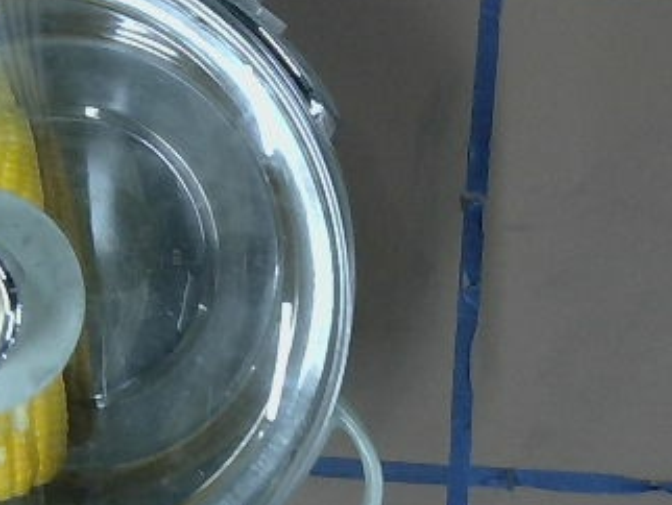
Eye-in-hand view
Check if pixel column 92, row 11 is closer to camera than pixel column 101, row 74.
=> yes
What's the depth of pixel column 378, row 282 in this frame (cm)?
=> 46.2 cm
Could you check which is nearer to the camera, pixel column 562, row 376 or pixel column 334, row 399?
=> pixel column 334, row 399
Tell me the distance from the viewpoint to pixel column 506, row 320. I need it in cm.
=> 46.6 cm
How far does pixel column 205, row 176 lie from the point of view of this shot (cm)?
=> 40.5 cm
